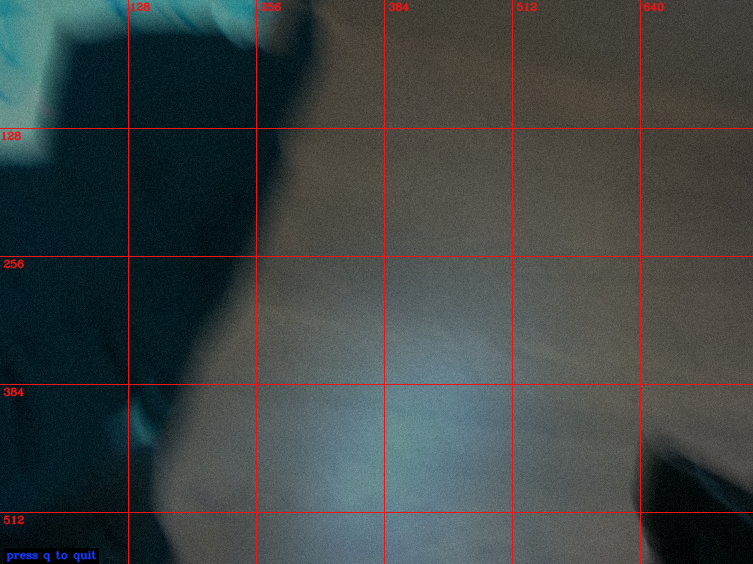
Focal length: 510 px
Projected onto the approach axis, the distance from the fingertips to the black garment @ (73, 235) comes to 30 centimetres.
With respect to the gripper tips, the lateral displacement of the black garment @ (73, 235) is 26 centimetres left.
